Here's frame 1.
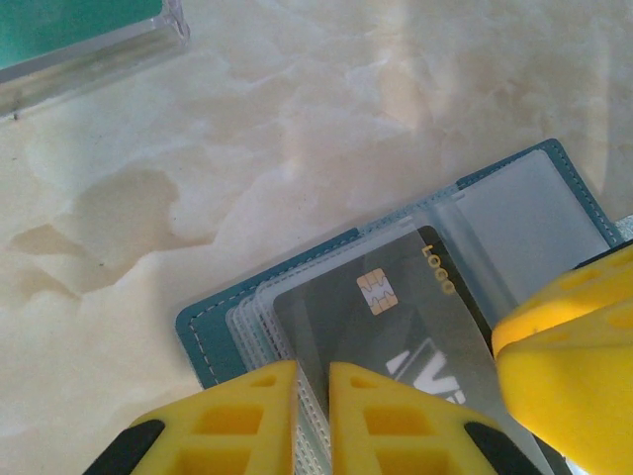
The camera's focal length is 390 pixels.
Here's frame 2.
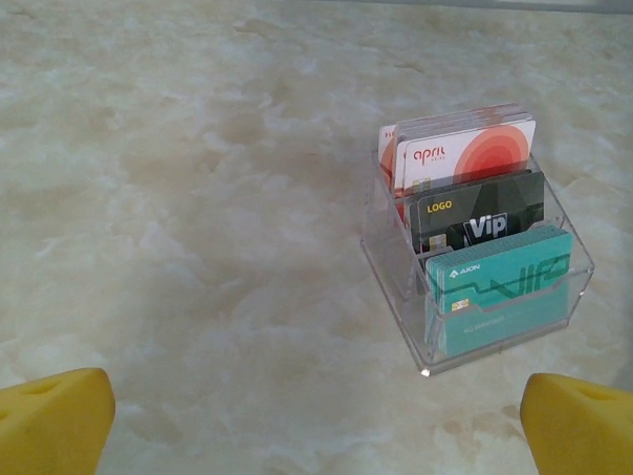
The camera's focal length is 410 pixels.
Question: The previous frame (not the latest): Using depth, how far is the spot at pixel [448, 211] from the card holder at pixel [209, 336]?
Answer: approximately 3.2 in

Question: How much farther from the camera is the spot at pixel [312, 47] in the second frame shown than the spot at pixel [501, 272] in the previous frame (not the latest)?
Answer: 10.7 in

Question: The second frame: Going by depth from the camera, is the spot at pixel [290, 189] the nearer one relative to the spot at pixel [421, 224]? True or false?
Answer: false

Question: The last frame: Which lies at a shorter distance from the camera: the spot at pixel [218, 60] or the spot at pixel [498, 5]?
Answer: the spot at pixel [218, 60]

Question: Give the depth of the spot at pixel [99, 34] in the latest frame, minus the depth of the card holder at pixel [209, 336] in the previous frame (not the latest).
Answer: 11.1 in

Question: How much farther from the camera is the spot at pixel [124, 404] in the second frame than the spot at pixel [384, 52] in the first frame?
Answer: 2.6 in

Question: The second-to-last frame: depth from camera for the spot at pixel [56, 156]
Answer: approximately 3.9 in

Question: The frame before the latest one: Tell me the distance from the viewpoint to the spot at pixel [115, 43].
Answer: approximately 4.2 in

